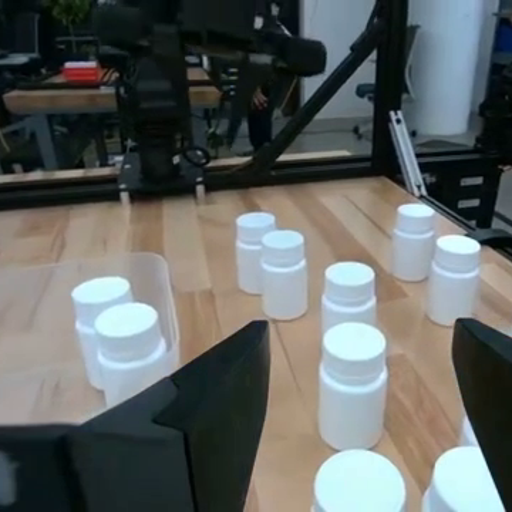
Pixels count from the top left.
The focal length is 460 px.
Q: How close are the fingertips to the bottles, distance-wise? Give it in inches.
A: 6.0in
